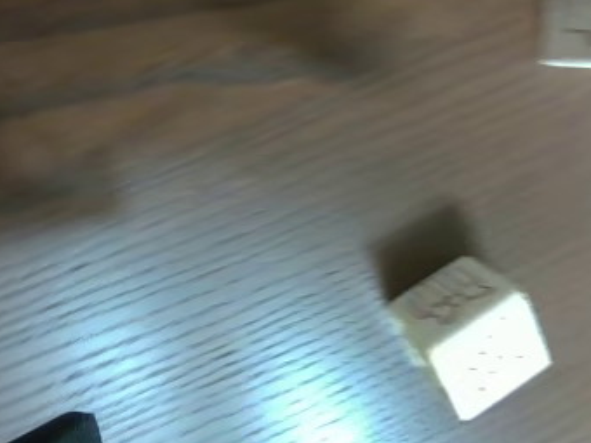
The block at 466,320 has a width of 0.033 m.
